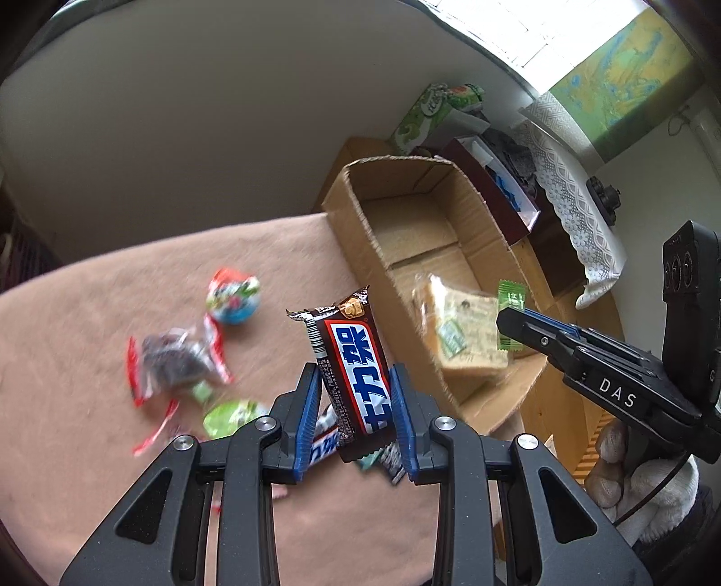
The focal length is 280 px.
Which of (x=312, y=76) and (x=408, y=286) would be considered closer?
(x=408, y=286)

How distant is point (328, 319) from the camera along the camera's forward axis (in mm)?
110

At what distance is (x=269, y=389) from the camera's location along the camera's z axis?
7.73 inches

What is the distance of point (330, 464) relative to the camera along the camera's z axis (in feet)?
0.63

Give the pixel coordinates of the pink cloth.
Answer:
[90,361]

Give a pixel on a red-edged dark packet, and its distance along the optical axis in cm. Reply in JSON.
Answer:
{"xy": [178, 355], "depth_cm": 15.1}

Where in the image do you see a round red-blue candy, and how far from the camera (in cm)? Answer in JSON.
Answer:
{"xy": [231, 294], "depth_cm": 19.0}

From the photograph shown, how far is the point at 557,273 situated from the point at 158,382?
4.943 ft

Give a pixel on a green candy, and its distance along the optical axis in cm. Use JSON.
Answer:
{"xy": [229, 418], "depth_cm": 16.3}

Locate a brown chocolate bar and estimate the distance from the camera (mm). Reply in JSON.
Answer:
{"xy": [349, 364], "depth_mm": 110}

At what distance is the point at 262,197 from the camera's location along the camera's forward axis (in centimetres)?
82.8

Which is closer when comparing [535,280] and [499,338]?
[499,338]

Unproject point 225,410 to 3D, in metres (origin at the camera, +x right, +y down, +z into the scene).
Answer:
(-0.089, 0.076, 0.165)

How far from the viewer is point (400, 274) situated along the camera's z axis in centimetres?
27.6

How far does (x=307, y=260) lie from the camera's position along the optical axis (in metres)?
0.24

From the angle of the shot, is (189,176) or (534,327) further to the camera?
(189,176)

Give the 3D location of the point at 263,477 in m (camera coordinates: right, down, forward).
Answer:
(-0.026, 0.050, 0.064)

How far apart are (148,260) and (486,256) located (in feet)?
1.15

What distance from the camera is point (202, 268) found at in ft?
0.66

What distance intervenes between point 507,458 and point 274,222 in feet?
0.81

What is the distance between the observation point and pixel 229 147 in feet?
1.87

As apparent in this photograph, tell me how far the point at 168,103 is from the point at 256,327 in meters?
0.54
